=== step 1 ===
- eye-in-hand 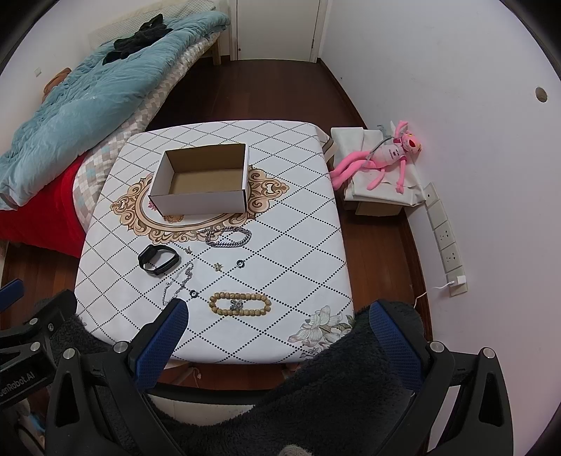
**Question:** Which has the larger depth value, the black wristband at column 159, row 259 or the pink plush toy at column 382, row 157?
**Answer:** the pink plush toy

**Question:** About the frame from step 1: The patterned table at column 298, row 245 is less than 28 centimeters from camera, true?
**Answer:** no

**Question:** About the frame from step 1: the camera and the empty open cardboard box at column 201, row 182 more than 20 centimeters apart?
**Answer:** yes

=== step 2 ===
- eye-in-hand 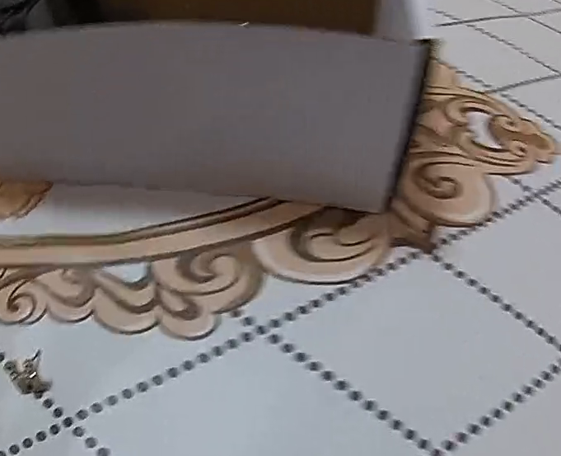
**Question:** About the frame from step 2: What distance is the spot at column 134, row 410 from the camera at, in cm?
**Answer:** approximately 13.1 centimeters

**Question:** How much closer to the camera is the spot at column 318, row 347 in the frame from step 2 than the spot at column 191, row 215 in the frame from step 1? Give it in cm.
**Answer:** 24.9 centimeters

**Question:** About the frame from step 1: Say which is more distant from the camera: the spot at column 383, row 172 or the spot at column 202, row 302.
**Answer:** the spot at column 383, row 172

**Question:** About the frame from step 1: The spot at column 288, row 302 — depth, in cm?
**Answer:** approximately 34.0 centimeters

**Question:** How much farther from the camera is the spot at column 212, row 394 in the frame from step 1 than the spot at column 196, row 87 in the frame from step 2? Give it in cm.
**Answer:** 15.9 centimeters

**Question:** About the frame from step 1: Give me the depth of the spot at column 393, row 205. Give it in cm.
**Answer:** approximately 80.4 centimeters

